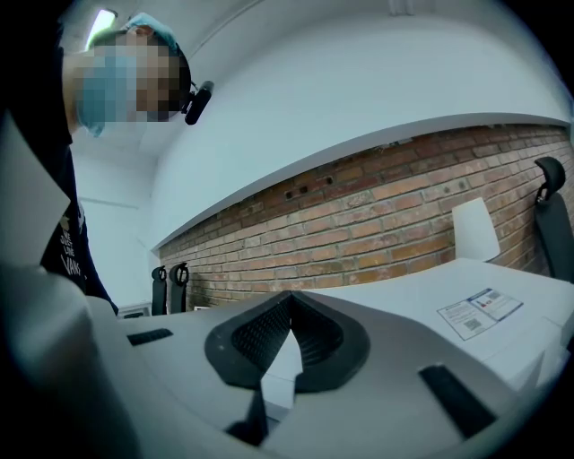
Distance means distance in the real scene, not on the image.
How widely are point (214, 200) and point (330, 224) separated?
60.7 cm

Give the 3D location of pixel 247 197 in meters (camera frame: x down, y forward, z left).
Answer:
(-0.160, 0.752, 0.247)

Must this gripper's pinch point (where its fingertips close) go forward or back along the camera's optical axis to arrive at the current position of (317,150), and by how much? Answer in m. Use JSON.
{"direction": "forward", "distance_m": 0.323}

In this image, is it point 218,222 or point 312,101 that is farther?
point 218,222

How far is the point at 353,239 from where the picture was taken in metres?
0.487

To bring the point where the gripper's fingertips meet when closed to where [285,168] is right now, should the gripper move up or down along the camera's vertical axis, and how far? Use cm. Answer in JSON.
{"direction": "up", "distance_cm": 27.3}

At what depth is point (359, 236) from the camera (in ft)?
1.567

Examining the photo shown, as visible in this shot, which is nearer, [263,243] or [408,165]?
[408,165]

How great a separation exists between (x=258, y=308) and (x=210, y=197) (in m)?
0.798

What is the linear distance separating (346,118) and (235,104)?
81.3 centimetres

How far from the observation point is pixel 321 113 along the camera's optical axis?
431mm

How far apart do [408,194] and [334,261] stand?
0.382 m

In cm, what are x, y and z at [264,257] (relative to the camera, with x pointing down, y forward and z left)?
(16.2, 66.6, 13.1)

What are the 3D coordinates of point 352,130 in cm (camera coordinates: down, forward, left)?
(-31.9, 37.6, -21.0)

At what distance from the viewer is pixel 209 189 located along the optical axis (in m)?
0.718

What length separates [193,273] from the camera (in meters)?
1.016

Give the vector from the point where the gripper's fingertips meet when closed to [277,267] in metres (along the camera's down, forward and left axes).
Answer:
(0.147, 0.519, 0.052)

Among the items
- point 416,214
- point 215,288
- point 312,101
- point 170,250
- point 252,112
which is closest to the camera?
point 416,214

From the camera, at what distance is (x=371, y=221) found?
0.460 m

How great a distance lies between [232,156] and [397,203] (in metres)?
0.785

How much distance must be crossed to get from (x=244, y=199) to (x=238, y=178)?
175mm

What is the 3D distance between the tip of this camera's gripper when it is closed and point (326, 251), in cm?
45.2

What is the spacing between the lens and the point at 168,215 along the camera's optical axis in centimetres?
108.5

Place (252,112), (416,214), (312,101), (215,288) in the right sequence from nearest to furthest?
(416,214) → (312,101) → (252,112) → (215,288)

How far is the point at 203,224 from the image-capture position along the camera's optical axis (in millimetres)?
960

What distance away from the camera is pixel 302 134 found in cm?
46.1

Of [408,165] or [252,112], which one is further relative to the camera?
[252,112]
